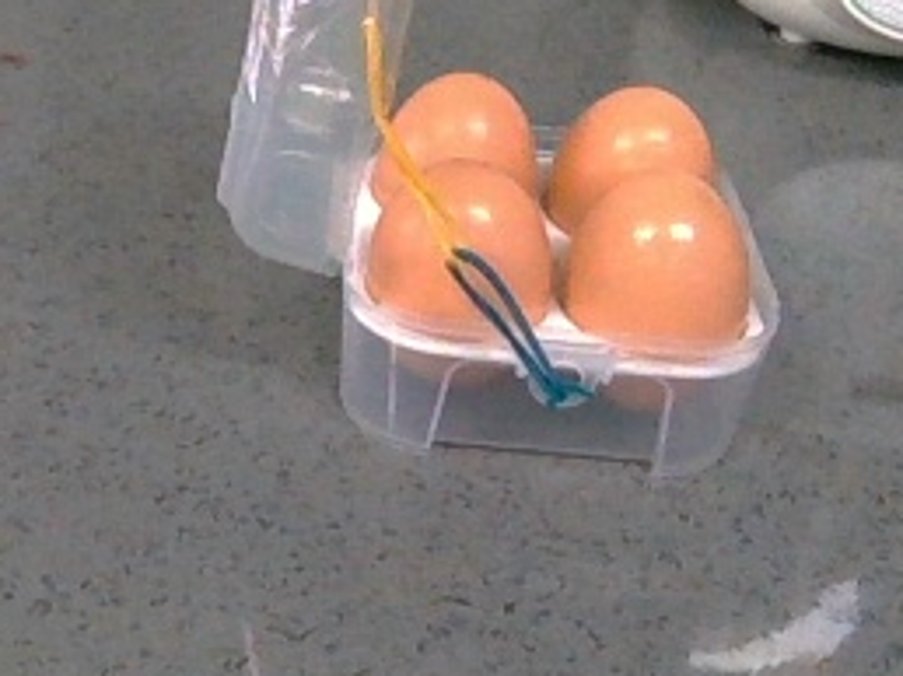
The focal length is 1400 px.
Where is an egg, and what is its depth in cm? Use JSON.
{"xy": [635, 127], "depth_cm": 34.1}
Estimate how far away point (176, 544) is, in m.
0.293
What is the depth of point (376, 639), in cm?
27.3
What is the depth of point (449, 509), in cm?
30.7
